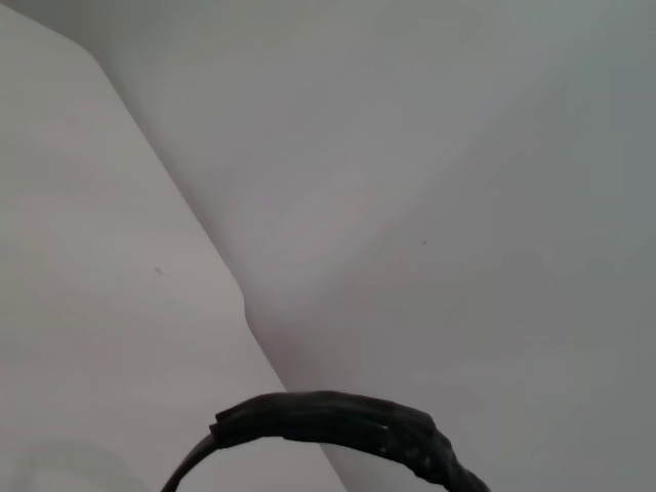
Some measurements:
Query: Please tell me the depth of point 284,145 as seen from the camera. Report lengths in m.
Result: about 0.578 meters
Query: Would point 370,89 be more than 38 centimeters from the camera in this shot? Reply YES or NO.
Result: YES
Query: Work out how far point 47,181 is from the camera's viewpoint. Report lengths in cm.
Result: about 45.7 centimeters
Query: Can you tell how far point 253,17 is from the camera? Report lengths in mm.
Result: about 627 millimeters
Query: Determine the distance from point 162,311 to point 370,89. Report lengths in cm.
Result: about 25.7 centimeters
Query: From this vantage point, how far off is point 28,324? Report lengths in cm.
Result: about 33.5 centimeters
